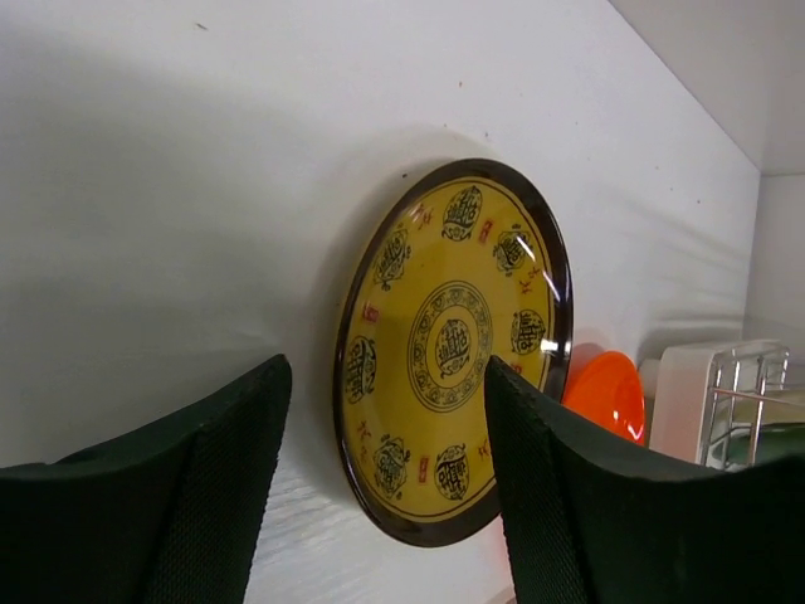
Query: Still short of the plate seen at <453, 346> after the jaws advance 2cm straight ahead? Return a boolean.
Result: true
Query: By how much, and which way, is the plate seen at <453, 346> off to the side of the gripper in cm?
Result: 2.7cm to the right
